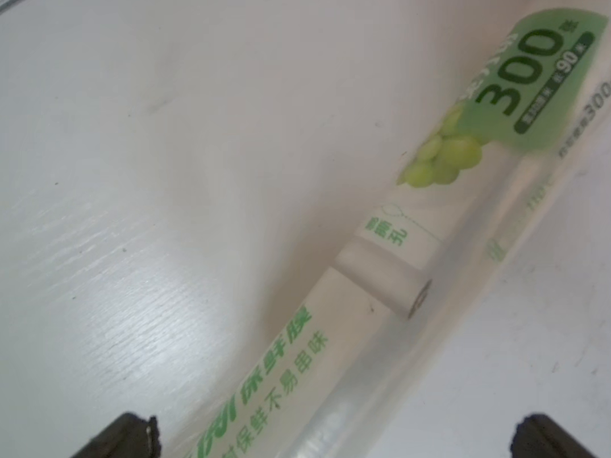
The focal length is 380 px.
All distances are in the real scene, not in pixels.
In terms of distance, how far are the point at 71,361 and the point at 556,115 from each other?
0.20 m

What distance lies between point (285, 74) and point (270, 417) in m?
0.12

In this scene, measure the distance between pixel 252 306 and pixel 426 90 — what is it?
11.1 centimetres

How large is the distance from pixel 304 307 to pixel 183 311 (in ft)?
0.19

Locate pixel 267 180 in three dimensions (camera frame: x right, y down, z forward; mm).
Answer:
(-15, -19, 157)

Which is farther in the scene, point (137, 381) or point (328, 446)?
point (137, 381)

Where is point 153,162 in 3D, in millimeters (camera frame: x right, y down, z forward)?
(-60, -25, 157)

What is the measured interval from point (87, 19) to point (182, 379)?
139 mm

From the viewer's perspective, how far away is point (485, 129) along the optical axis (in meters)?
0.12

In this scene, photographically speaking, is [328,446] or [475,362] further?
[475,362]

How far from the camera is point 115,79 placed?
0.16 meters

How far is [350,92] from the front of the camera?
0.511ft

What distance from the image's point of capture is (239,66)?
156mm

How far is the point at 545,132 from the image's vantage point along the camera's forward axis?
0.11 m

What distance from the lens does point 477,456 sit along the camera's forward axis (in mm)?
164

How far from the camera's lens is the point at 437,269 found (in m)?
0.11

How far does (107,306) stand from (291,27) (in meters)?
0.13

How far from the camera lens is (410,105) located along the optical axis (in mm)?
156

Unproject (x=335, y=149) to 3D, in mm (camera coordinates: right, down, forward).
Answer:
(13, -31, 157)

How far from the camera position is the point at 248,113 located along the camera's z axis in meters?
0.16
